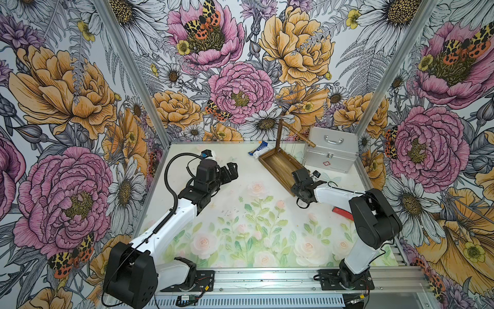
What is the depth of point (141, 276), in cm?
39.6
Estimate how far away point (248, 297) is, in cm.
72.2
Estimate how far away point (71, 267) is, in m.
0.61
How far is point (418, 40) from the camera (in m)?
0.79
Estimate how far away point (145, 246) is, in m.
0.43
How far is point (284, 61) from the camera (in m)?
0.90
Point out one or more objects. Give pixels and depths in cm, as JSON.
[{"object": "white blue toothpaste tube", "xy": [260, 149], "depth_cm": 115.8}, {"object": "aluminium front rail", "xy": [261, 281], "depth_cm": 76.9}]
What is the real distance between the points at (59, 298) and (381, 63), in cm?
148.6
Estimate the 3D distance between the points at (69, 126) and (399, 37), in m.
1.27
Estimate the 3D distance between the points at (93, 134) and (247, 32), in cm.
71.3
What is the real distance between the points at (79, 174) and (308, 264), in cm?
89.1
